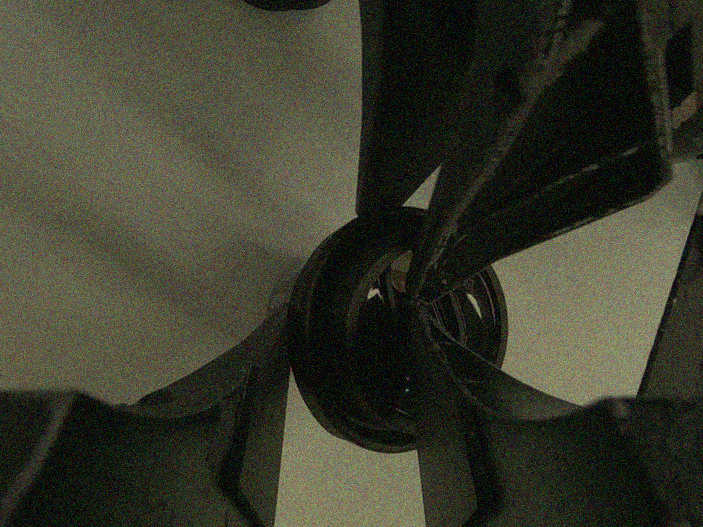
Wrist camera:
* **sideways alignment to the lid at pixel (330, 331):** 0.006m to the left
